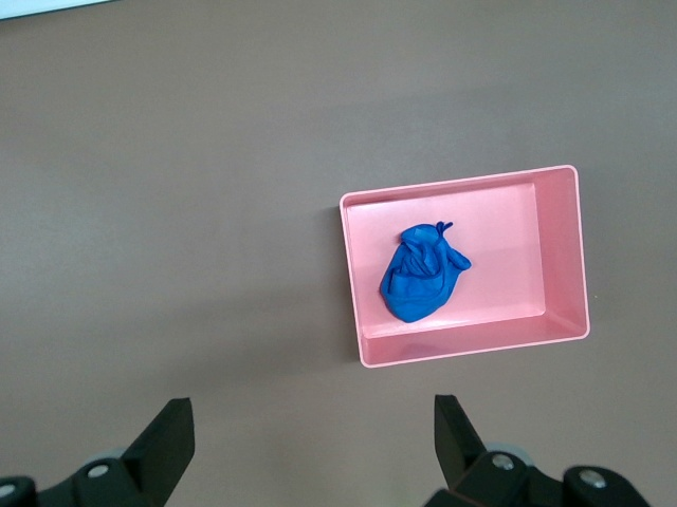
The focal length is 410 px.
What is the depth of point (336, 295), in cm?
65.1
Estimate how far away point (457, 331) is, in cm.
63.9
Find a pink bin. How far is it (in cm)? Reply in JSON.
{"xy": [520, 296], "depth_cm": 65.3}
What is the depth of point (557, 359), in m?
0.66
